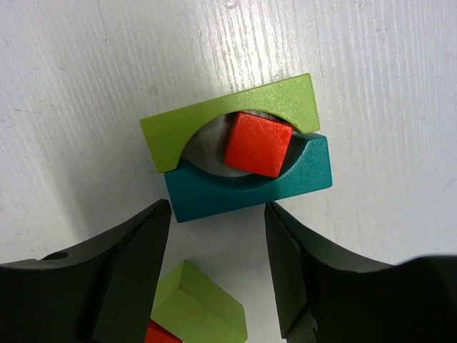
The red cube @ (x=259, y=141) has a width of 26 mm.
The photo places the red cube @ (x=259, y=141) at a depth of 124 mm.
